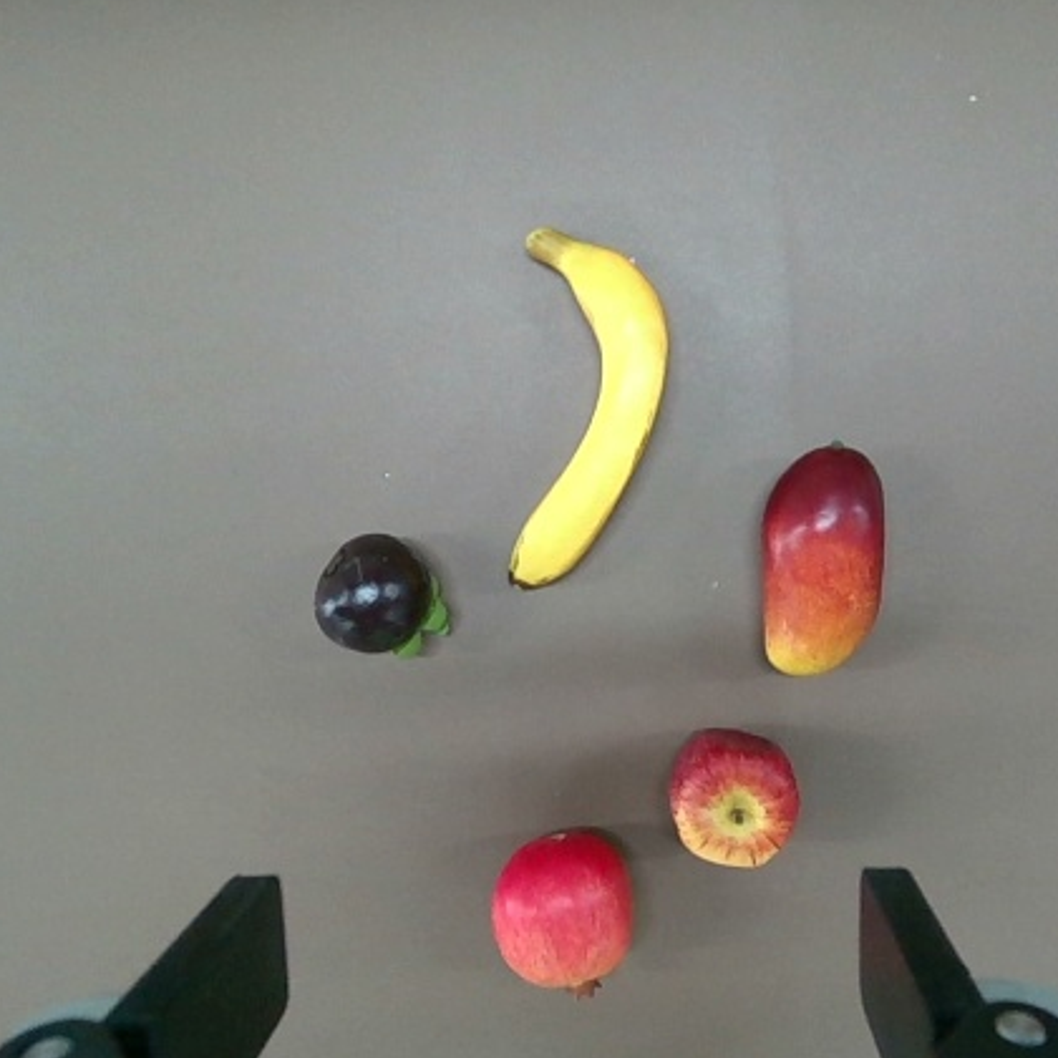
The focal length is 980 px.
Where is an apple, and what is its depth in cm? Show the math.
Location: (736, 792)
Endpoints: (668, 786), (798, 808)
Size in the image = √((798 − 668)² + (808 − 786)²) = 132 px
Physical size ≈ 6.7 cm
Distance = focal length × physical size ÷ size in the image = 980 × 6.7 ÷ 132 = 49.7 cm
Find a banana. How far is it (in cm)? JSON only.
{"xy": [618, 301], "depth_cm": 50.2}
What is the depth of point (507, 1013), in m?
0.575
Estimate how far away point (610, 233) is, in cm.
52.8
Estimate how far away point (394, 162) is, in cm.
52.5
